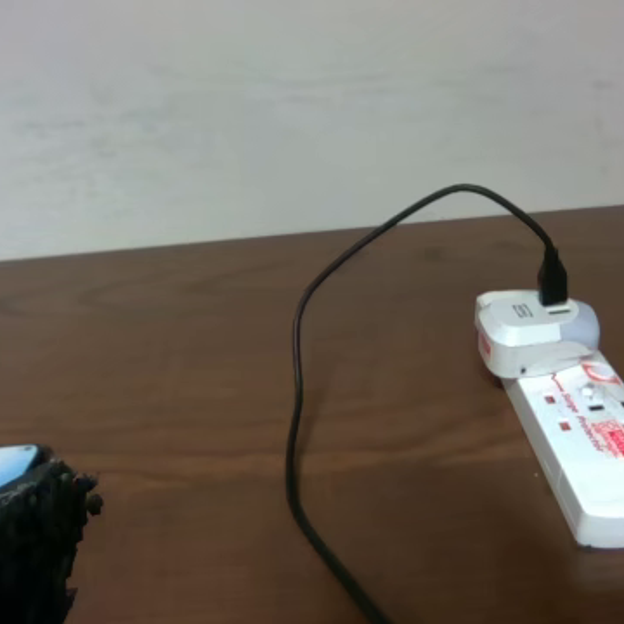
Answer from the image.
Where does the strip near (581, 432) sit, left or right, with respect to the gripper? Right.
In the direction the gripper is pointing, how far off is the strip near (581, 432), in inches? About 6.7 in.
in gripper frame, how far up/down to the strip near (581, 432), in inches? 4.3 in down.
